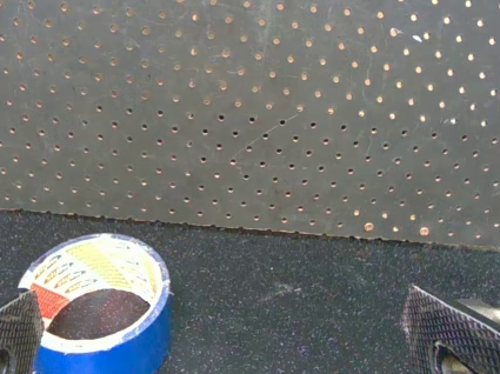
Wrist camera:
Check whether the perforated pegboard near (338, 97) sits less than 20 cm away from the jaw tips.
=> no
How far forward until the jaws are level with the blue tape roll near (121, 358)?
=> Estimated 2.4 in.
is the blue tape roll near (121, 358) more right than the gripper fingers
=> no
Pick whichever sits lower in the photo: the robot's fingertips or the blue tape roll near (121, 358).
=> In the photo, the blue tape roll near (121, 358) appears lower than the robot's fingertips.
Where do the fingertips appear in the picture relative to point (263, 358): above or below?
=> In the picture, the fingertips are above point (263, 358).
